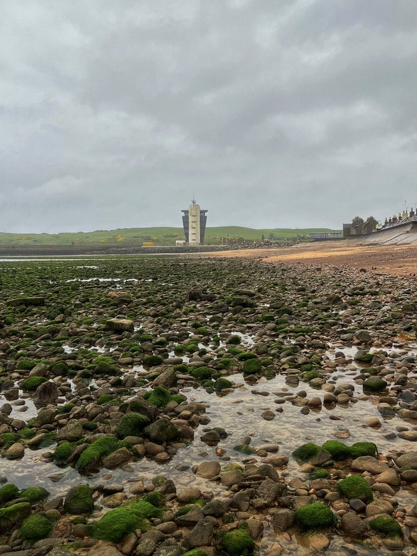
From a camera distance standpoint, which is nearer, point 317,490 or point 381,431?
point 317,490

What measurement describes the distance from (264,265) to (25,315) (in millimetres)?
30855

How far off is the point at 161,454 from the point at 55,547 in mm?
2104

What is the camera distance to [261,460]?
573cm

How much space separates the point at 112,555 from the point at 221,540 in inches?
41.1

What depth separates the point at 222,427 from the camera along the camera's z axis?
22.1ft

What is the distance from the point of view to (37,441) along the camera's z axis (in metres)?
6.21

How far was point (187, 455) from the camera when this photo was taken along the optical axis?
5.93 meters

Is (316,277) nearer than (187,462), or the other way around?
(187,462)

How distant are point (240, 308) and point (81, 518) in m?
12.8

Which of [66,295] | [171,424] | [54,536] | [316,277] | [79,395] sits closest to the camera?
[54,536]

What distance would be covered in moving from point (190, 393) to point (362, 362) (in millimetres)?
4164

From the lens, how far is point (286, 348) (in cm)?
1071

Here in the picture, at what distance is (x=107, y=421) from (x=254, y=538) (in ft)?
11.0

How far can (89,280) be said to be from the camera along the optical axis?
3192 cm

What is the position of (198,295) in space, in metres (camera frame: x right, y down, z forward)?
(-0.49, 0.83, 19.22)

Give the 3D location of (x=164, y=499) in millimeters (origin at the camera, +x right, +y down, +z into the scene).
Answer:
(-515, 2588, 4894)

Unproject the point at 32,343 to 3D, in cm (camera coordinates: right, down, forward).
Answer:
(-519, 194, 1200)

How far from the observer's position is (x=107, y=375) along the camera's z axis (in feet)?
30.3

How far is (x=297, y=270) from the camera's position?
1418 inches

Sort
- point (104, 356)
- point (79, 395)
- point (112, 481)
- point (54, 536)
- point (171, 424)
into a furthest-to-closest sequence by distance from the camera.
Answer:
point (104, 356), point (79, 395), point (171, 424), point (112, 481), point (54, 536)

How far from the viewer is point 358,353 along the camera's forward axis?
10211 mm

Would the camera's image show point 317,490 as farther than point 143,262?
No
